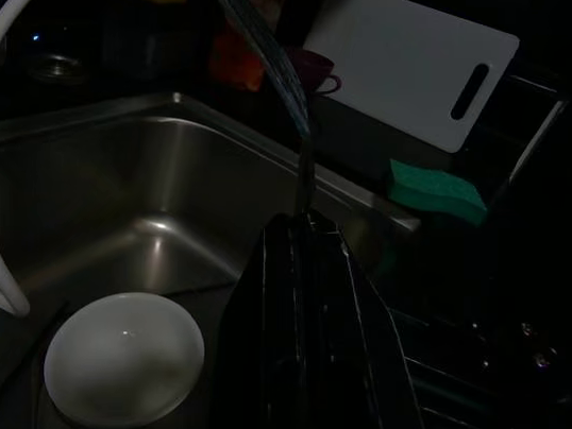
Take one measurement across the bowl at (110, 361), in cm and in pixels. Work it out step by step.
True span ≈ 14.8 cm
Edges: (45, 361), (203, 361)
Apparent span = 203 - 45 = 158 px
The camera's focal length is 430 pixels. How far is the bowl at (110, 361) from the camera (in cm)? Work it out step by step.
Depth = focal length × true span / apparent span = 430 × 14.8 / 158 = 40.3 cm
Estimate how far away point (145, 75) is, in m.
0.564
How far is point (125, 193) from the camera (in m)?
0.555
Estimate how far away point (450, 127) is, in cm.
66.7
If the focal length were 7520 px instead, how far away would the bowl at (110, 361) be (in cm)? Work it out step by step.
Depth = focal length × true span / apparent span = 7520 × 14.8 / 158 = 704.4 cm
